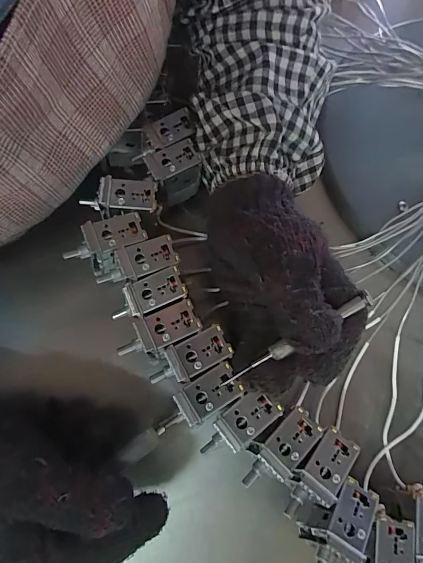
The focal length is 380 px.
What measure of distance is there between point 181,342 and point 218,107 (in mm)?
158

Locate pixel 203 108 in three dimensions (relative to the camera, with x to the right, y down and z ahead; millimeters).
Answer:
(-6, -119, 263)

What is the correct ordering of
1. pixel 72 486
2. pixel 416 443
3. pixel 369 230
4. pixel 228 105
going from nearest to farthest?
pixel 72 486 → pixel 228 105 → pixel 416 443 → pixel 369 230

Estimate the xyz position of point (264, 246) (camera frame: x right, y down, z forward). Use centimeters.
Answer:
(3.1, -2.0, 22.1)

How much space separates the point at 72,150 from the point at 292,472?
230 mm

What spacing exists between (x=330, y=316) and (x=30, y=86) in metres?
0.190

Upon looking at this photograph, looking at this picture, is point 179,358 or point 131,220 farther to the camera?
point 131,220

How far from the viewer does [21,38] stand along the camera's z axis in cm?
16.8

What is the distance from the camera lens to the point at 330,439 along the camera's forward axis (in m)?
0.226

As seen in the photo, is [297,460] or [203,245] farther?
[203,245]

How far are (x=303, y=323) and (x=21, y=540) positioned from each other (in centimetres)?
17.3

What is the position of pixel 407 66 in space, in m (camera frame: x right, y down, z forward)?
(0.165, -0.181, 0.320)

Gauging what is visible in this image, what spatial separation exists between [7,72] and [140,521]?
226 millimetres

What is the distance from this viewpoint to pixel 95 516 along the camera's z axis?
0.185 m

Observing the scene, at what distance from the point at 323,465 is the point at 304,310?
3.65 inches

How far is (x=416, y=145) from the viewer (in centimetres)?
36.0

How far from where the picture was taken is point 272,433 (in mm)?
222

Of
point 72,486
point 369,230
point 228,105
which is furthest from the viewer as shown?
point 369,230

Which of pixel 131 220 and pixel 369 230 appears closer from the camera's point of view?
pixel 131 220

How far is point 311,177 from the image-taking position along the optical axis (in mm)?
291

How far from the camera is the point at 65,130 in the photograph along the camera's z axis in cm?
22.7

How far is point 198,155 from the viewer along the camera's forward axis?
27.5cm

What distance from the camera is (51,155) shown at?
223 mm
